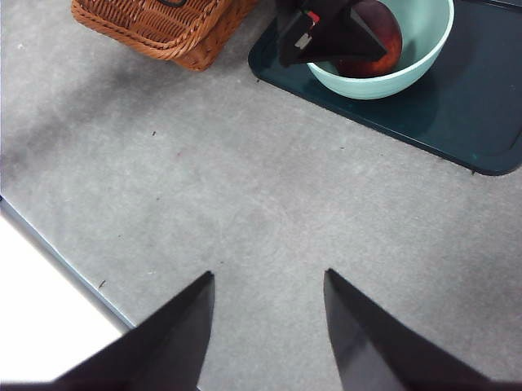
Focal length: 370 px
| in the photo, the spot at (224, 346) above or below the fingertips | below |
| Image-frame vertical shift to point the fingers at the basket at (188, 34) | up |
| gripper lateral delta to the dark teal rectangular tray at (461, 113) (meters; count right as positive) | 0.156 |
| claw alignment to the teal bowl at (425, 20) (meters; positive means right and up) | [0.127, 0.095] |
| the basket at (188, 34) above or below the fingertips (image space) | above |
